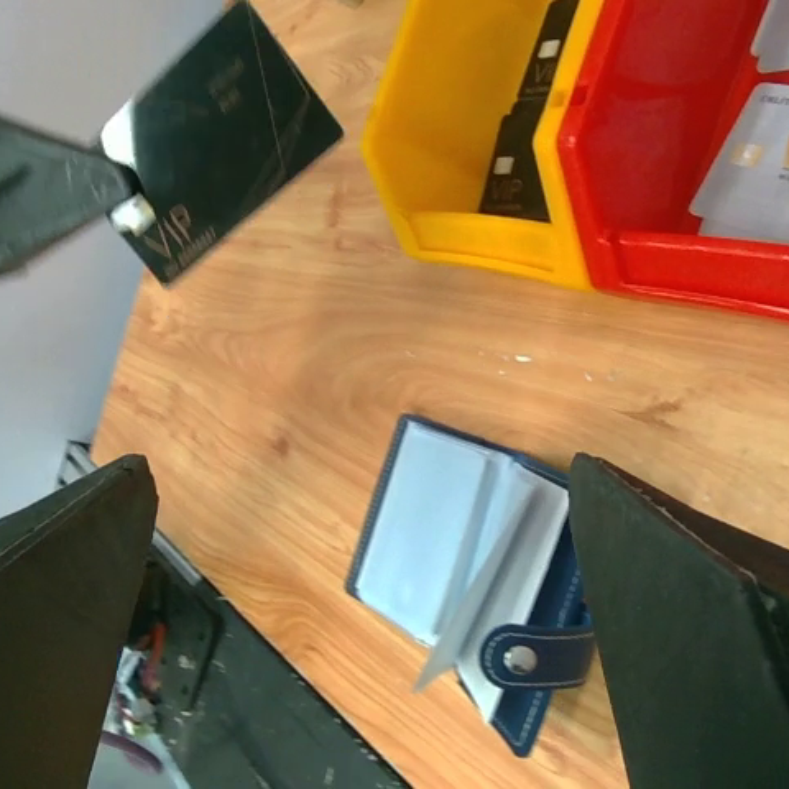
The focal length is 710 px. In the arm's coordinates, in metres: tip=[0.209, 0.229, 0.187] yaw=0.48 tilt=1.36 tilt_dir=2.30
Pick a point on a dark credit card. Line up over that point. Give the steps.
Dark credit card: pixel (234, 124)
Where the gripper would land: (712, 552)
Gap right in the image ≈ -0.047 m
Gap up in the image ≈ 0.124 m
Image right, in the arm's axes = (cos(yaw), sin(yaw)) = (cos(0.48), sin(0.48)) = (0.887, 0.462)
Image up, in the arm's axes = (-sin(yaw), cos(yaw)) = (-0.462, 0.887)
Move = gap right × image right + gap up × image up = -0.047 × (0.887, 0.462) + 0.124 × (-0.462, 0.887) = (-0.099, 0.088) m
Target = tip + move = (0.209, 0.229) + (-0.099, 0.088) = (0.110, 0.317) m
Length of the move = √((-0.099)² + 0.088²) = 0.132 m
Lined up before the move (within 0.02 m)? 0.132 ≥ 0.02, so no
